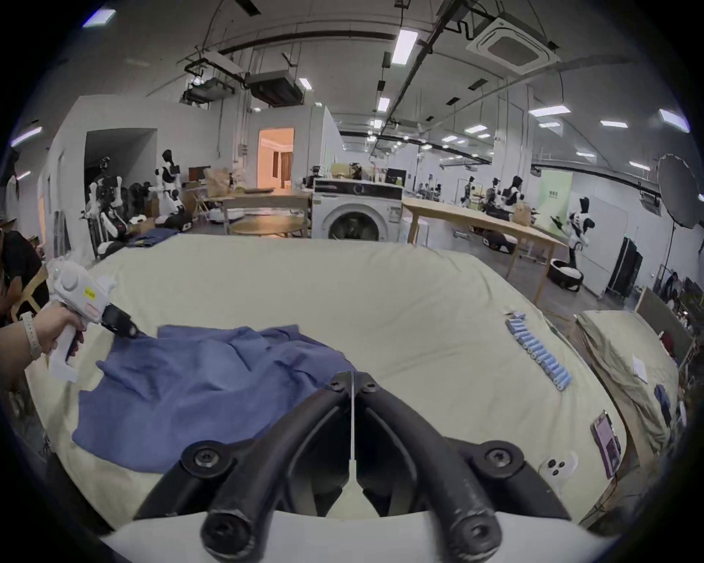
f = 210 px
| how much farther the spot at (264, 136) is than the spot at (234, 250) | 4.31 metres |
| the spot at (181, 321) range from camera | 0.36 metres |
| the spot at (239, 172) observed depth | 1.57 metres |
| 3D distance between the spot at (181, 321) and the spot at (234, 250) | 0.47 metres |
